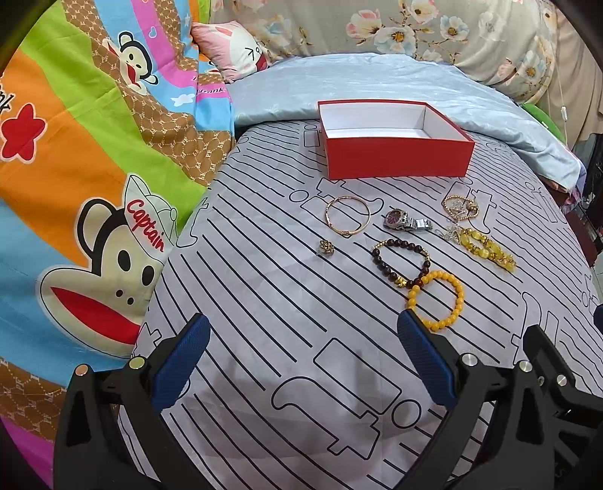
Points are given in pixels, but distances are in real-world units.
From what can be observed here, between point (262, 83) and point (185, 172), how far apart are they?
1.619 ft

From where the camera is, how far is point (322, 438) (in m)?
0.132

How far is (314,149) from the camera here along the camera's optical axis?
377 mm

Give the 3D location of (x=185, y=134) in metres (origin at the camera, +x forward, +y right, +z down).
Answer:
(0.404, -0.245, -0.232)

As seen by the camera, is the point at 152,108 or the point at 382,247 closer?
the point at 382,247

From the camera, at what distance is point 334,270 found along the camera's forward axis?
0.230 metres

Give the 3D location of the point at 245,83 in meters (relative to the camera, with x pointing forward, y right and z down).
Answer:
(0.680, -0.207, -0.587)

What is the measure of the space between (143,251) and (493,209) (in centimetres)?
48.1

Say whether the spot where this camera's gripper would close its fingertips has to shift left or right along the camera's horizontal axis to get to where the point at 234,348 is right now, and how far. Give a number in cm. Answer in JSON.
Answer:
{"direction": "left", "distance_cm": 6.0}

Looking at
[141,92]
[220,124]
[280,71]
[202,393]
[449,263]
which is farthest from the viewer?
[280,71]

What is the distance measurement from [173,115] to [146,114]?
0.302 ft

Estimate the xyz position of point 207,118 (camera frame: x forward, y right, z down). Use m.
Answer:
(0.447, -0.218, -0.290)

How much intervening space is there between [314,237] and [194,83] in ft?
1.865

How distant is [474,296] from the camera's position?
0.609ft

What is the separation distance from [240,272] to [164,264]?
0.120m

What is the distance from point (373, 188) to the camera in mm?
296

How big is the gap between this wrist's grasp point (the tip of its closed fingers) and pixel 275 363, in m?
0.084

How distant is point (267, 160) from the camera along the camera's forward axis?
369 millimetres

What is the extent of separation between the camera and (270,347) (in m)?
0.187

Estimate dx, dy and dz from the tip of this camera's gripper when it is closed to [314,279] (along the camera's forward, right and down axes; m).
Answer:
(0.096, 0.013, -0.001)

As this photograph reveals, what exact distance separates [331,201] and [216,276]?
163 mm

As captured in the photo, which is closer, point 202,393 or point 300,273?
point 202,393

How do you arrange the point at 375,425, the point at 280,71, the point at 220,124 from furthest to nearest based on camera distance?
the point at 280,71 > the point at 220,124 > the point at 375,425

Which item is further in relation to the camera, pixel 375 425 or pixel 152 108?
pixel 152 108

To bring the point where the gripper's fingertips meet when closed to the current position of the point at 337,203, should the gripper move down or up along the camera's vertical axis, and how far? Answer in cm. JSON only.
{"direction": "up", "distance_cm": 8.6}

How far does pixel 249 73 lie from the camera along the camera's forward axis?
78.2 centimetres

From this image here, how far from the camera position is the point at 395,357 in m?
0.167
